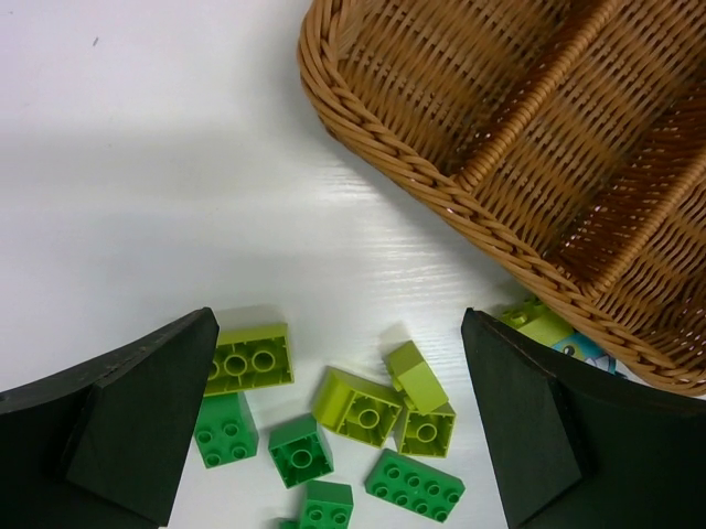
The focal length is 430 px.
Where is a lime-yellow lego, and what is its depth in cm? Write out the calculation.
Pixel: (415, 380)
Edge pixels: (394, 350), (433, 409)
Span in pixels = sqrt((433 - 394)^2 + (409 - 350)^2) = 71 px
Real span ≈ 4.2 cm
Distance = focal length * real span / span in pixels = 430 * 4.2 / 71 = 25.4 cm
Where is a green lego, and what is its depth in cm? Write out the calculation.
Pixel: (400, 479)
Edge pixels: (372, 469), (456, 503)
Span in pixels = sqrt((456 - 372)^2 + (503 - 469)^2) = 91 px
Real span ≈ 6.5 cm
Distance = focal length * real span / span in pixels = 430 * 6.5 / 91 = 30.7 cm
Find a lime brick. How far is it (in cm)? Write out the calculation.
Pixel: (250, 358)
Edge pixels: (241, 329), (250, 388)
Span in pixels = sqrt((250 - 241)^2 + (388 - 329)^2) = 60 px
Real span ≈ 3.5 cm
Distance = focal length * real span / span in pixels = 430 * 3.5 / 60 = 25.1 cm
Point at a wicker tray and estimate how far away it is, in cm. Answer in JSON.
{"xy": [601, 76], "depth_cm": 25.1}
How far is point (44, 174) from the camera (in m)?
0.24
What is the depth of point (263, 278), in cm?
26.1
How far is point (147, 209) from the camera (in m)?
0.24
